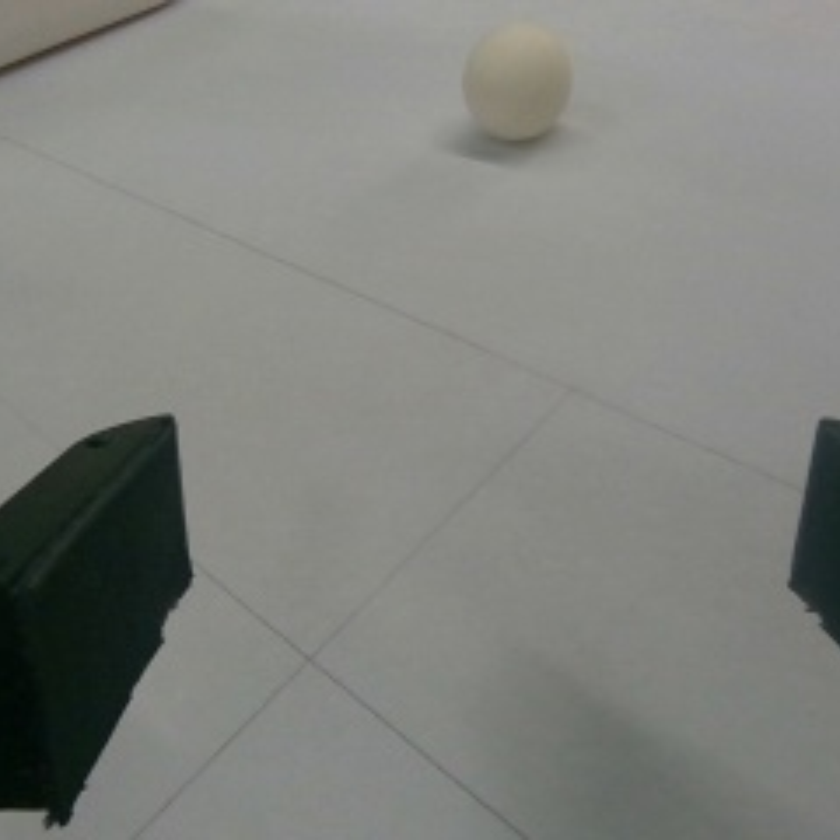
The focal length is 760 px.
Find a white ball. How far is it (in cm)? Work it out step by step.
Location: (519, 71)
Endpoints: (463, 82), (568, 82)
Span in the image = 568 - 463 = 105 px
Physical span: about 3.7 cm
Distance = focal length * physical span / span in the image = 760 * 3.7 / 105 = 26.8 cm
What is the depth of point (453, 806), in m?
0.126
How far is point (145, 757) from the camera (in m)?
0.137
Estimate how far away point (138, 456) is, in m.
0.087
